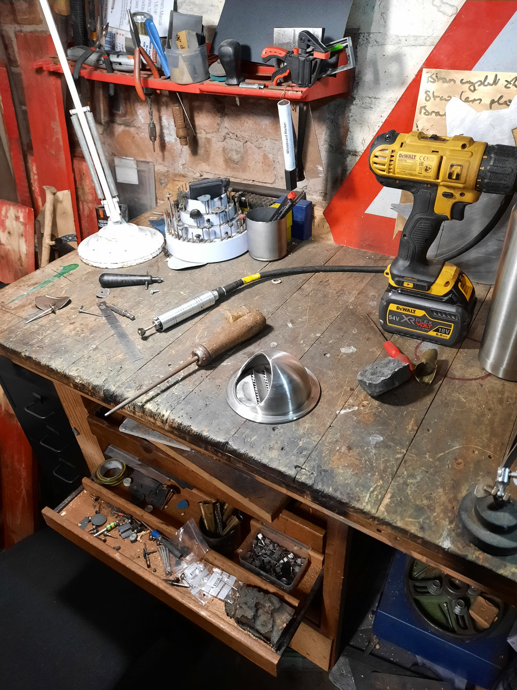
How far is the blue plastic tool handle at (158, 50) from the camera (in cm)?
127.5
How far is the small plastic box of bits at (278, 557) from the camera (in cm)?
119.6
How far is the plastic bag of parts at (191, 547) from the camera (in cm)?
120.6
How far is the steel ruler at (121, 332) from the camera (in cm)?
106.9
